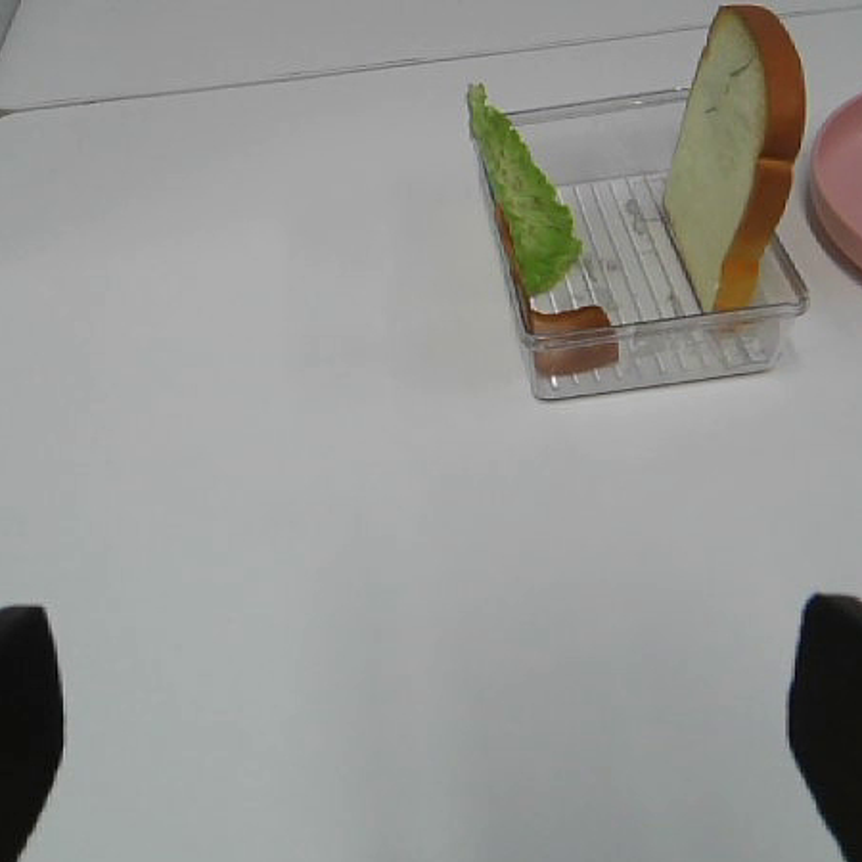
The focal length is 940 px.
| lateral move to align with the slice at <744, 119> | 15.1cm right |
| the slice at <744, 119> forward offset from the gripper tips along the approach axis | 35.1cm |
